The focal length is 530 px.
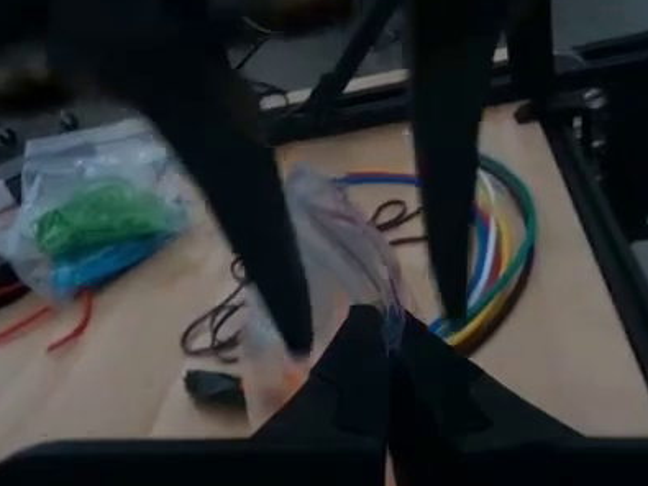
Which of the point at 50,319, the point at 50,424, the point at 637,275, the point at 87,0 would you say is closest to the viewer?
the point at 87,0

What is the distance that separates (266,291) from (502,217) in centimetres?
28.4

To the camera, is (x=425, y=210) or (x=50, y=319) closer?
(x=425, y=210)

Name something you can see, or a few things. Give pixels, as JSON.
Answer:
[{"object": "bag", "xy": [337, 242]}]

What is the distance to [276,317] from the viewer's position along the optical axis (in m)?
0.115

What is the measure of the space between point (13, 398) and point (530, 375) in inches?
12.55

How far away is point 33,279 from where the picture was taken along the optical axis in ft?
1.433

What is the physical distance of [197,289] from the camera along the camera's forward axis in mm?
399

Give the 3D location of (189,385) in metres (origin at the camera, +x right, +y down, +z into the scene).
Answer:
(-0.074, 0.078, 0.295)

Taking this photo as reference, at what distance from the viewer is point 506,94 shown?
528 mm

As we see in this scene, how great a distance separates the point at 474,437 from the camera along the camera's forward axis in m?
0.059

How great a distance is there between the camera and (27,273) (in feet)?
1.449

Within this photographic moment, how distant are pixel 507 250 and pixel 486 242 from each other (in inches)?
0.67

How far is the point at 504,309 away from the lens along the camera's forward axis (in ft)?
0.971

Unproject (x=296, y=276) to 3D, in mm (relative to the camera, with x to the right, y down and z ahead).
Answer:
(-6, 7, 114)

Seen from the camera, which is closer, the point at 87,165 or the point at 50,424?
the point at 50,424

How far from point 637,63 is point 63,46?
53.0 centimetres

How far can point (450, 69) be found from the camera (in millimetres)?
103
